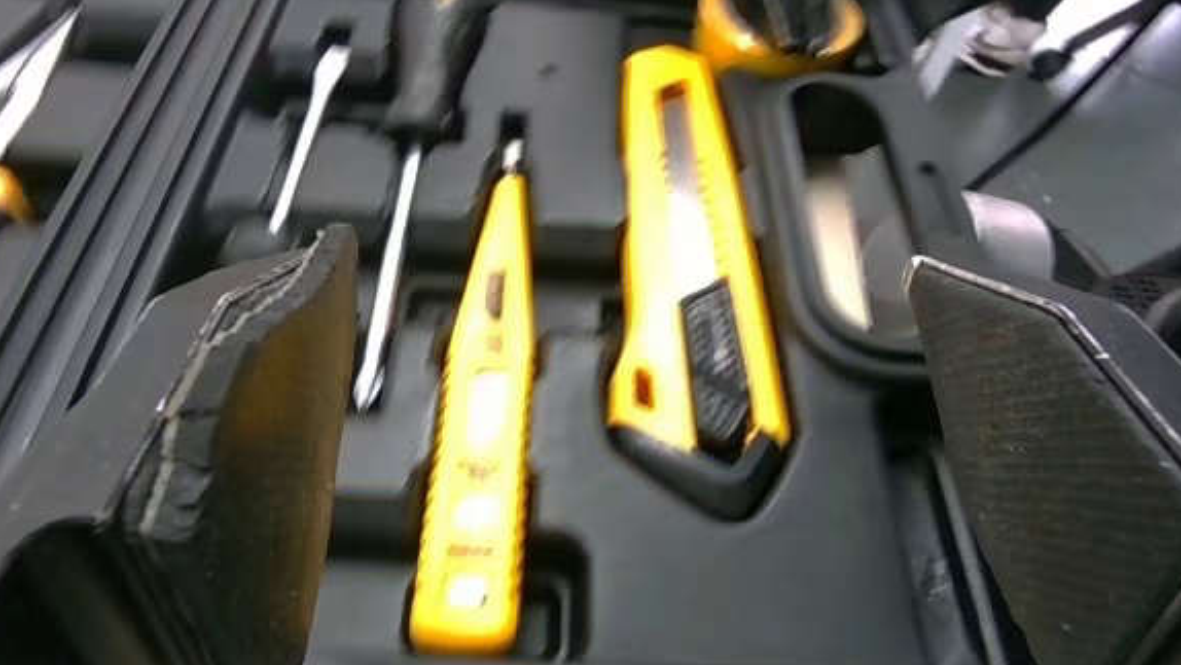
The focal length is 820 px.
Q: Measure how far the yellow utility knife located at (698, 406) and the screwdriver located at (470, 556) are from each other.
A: 5.1 centimeters
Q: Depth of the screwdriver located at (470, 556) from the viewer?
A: 13.5 centimeters
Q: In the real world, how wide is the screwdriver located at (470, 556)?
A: 1.7 centimeters
